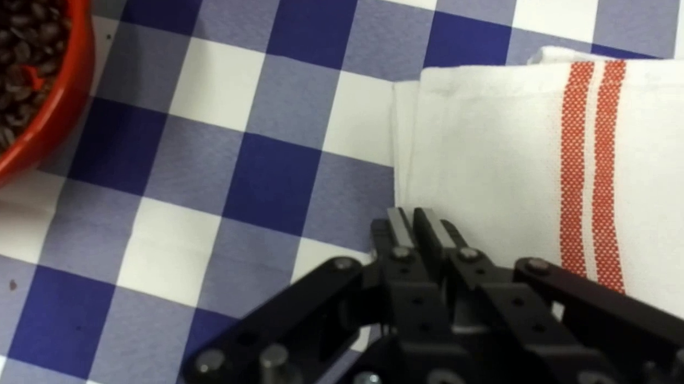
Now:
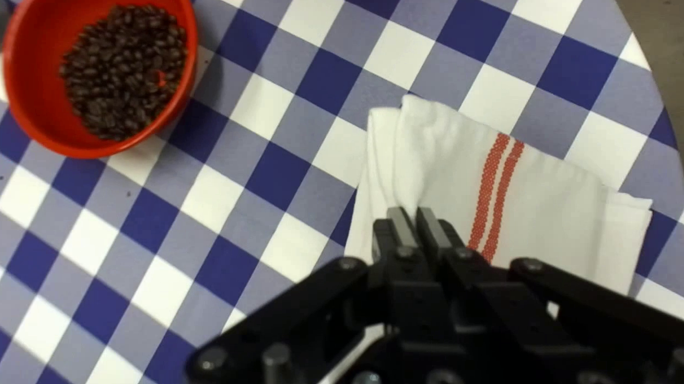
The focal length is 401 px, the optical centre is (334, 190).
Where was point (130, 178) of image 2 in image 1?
[10, 255]
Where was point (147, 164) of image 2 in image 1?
[38, 223]
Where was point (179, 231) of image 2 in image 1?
[123, 322]
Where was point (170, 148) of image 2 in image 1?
[74, 187]
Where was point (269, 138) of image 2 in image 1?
[243, 128]
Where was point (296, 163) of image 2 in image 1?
[296, 155]
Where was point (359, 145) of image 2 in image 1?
[388, 103]
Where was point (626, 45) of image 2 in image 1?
out of view
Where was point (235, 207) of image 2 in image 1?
[215, 252]
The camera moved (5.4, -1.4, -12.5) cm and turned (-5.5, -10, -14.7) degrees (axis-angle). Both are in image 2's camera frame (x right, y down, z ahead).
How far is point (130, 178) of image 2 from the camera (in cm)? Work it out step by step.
Match in image 1: (10, 255)
Lens distortion: small
Corrected for the turn = (10, 255) rotated by (5.5, 10, 14.7) degrees = (112, 145)
Parallax in y = 145 - 178 = -33 px
Pixels from centre = 145 - 190 = -45 px
Depth = (focal length × move down - pixels from centre × move ahead) / parallax = (401 × (-1.4) - (-45) × (-12.5)) / (-33) = (-561.4 - 562.5) / (-33) = -1123.9 / (-33) = 34.1 cm
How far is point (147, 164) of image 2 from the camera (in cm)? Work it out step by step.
Match in image 1: (38, 223)
Lens distortion: small
Corrected for the turn = (38, 223) rotated by (5.5, 10, 14.7) degrees = (139, 123)
Parallax in y = 123 - 164 = -41 px
Pixels from centre = 123 - 190 = -67 px
Depth = (focal length × move down - pixels from centre × move ahead) / parallax = (401 × (-1.4) - (-67) × (-12.5)) / (-41) = (-561.4 - 837.5) / (-41) = -1398.9 / (-41) = 34.1 cm
